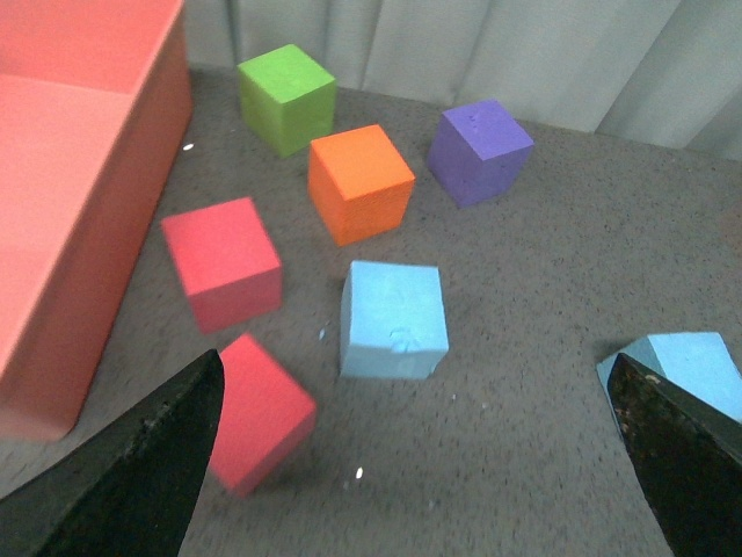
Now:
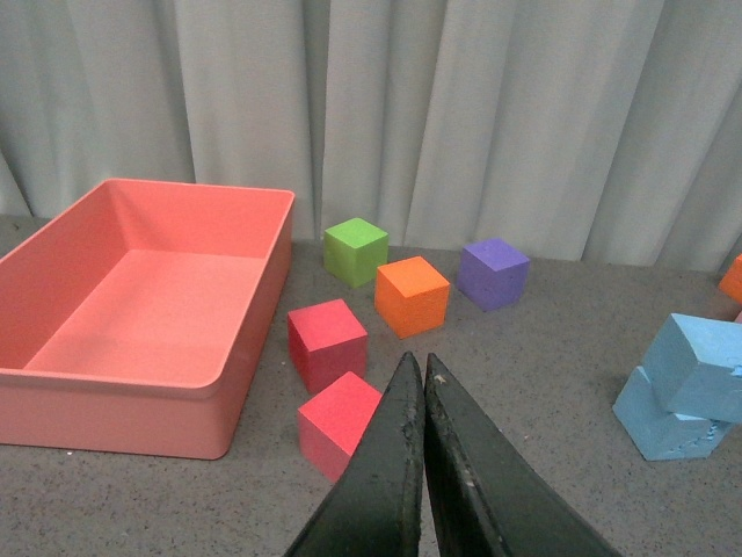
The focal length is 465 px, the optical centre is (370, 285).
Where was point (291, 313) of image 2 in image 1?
[169, 221]
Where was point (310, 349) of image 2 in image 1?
[190, 291]
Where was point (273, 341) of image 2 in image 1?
[156, 243]
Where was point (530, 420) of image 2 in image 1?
[493, 382]
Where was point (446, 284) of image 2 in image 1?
[409, 179]
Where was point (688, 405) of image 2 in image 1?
hidden
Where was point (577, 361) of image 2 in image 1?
[566, 292]
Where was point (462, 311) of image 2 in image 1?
[428, 205]
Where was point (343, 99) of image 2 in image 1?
out of view
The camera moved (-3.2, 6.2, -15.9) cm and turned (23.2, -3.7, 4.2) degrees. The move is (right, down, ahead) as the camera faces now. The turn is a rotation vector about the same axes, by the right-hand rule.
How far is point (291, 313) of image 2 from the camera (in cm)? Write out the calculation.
In image 1: (169, 221)
Lens distortion: small
Corrected for the turn = (169, 221) rotated by (-23.2, 3.7, -4.2) degrees = (201, 426)
Disparity in y = 426 - 313 = 113 px
Pixels from centre = 426 - 285 = 141 px
Depth = (focal length * move down - pixels from centre * move ahead) / disparity = (465 * 6.2 - 141 * (-15.9)) / 113 = (2883 - (-2241.9)) / 113 = 5124.9 / 113 = 45.4 cm
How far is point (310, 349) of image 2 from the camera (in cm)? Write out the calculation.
In image 1: (190, 291)
Lens distortion: small
Corrected for the turn = (190, 291) rotated by (-23.2, 3.7, -4.2) degrees = (217, 503)
Disparity in y = 503 - 349 = 154 px
Pixels from centre = 503 - 285 = 218 px
Depth = (focal length * move down - pixels from centre * move ahead) / disparity = (465 * 6.2 - 218 * (-15.9)) / 154 = (2883 - (-3466.2)) / 154 = 6349.2 / 154 = 41.2 cm
